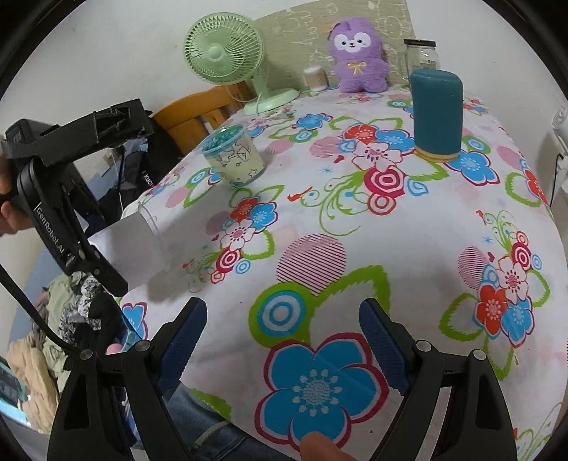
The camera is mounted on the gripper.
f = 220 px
sensor-to-point (177,300) distance (centimetres) = 20.5
point (389,314) z distance from camera (centimetres) = 13.2
depth reading for point (211,239) (centimetres) = 24.6
